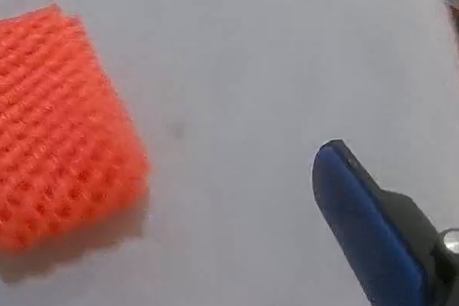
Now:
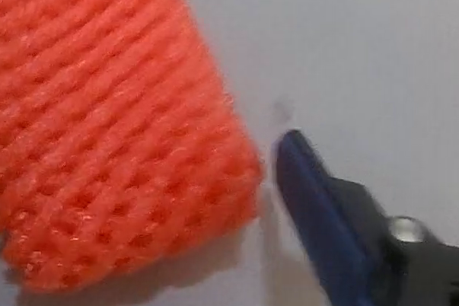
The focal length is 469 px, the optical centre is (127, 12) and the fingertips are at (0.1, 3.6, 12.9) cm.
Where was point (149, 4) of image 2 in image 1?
[69, 62]
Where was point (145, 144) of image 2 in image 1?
[64, 149]
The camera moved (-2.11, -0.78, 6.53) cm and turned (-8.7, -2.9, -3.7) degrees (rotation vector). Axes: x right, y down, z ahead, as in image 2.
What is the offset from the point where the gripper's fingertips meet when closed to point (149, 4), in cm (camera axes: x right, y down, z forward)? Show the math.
Match in image 1: (69, 62)
Lens distortion: small
With the camera's turn undone = (69, 62) rotated by (8.7, 2.9, 3.7) degrees = (92, -13)
Shift in x = 92 - 149 = -57 px
Pixels from centre = 92 - 127 = -35 px
Depth = (focal length * move right - pixels from centre * move ahead) / shift = (469 * (-2.11) - (-35) * 6.53) / (-57) = (-989.59 - (-228.55)) / (-57) = -761.04 / (-57) = 13.4 cm
Right of the camera = (x - centre x) * depth / focal length = (149 - 127) * 13.4 / 469 = 0.6 cm
Down from the camera = (y - centre y) * depth / focal length = (4 - 12) * 13.4 / 469 = -0.2 cm
Offset = (right, down, depth) - fingertips = (0.6, -0.2, 13.4) - (0.1, 3.6, 12.9) = (0.5, -3.8, 0.5) cm
If I closed now, would that point be between the fingertips? no
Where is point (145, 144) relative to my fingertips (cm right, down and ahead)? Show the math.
Match in image 1: (64, 149)
Lens distortion: small
With the camera's turn undone = (64, 149) rotated by (8.7, 2.9, 3.7) degrees = (83, 71)
Shift in y = 71 - 144 = -73 px
Pixels from centre = 71 - 12 = 59 px
Depth = (focal length * move down - pixels from centre * move ahead) / shift = (469 * (-0.78) - 59 * 6.53) / (-73) = (-365.82 - 385.27) / (-73) = -751.09 / (-73) = 10.3 cm
Right of the camera = (x - centre x) * depth / focal length = (145 - 127) * 10.3 / 469 = 0.4 cm
Down from the camera = (y - centre y) * depth / focal length = (144 - 12) * 10.3 / 469 = 2.9 cm
Offset = (right, down, depth) - fingertips = (0.4, 2.9, 10.3) - (0.1, 3.6, 12.9) = (0.3, -0.7, -2.6) cm
If I closed now, would that point be between the fingertips? maybe
